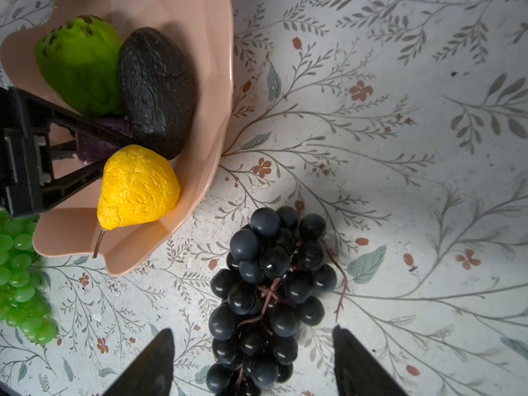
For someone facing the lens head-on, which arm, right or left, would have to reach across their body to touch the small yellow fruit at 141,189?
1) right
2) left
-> 2) left
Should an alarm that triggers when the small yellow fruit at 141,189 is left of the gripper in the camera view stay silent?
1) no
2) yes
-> 1) no
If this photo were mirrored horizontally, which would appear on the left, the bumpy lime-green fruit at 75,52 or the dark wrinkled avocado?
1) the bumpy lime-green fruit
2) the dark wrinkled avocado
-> 2) the dark wrinkled avocado
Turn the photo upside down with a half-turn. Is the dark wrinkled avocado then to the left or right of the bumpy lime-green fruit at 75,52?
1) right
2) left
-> 2) left
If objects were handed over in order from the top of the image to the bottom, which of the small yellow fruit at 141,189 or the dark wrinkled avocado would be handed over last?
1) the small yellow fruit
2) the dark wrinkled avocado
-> 1) the small yellow fruit
